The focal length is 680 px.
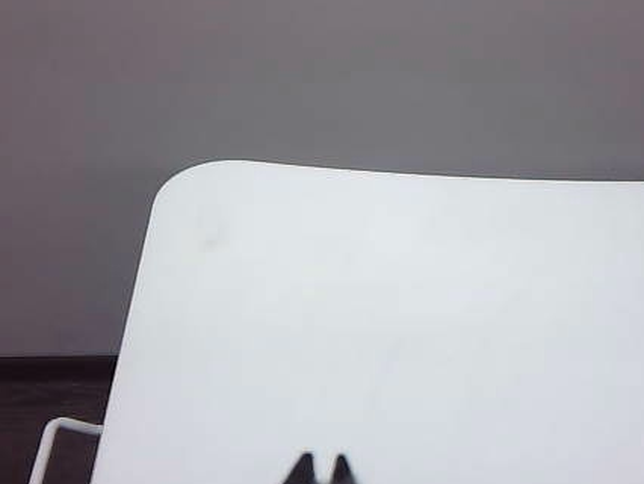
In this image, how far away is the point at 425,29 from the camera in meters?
0.768

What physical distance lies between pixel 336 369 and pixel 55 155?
660 millimetres

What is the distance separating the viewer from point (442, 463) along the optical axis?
316 millimetres

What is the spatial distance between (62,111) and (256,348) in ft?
1.954

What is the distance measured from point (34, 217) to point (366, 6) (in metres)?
0.533

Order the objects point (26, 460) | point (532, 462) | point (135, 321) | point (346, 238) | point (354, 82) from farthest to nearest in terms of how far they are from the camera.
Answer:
point (26, 460), point (354, 82), point (346, 238), point (135, 321), point (532, 462)

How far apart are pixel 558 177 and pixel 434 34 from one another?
28.7 centimetres

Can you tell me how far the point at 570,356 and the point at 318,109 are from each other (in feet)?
1.795

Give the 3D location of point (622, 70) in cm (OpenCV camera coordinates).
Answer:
(36.7, -21.0, 80.4)

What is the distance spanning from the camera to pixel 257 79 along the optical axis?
0.815 meters

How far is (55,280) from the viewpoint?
3.450 feet

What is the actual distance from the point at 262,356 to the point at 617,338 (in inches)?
7.71

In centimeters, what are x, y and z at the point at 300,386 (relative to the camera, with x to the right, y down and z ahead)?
(-1.0, 7.1, 34.5)

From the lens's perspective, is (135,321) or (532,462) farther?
(135,321)

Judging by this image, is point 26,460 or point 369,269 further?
point 26,460

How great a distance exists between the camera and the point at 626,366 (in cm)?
36.0

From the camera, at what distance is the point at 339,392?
34.4 centimetres

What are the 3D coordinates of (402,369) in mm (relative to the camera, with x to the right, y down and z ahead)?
(42, 66, 355)

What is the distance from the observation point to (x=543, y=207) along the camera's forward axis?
45.8 cm

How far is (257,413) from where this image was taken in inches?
13.12

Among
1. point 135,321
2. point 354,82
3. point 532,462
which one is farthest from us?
point 354,82

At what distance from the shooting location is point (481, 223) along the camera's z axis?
1.459 feet

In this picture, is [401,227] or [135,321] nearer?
[135,321]
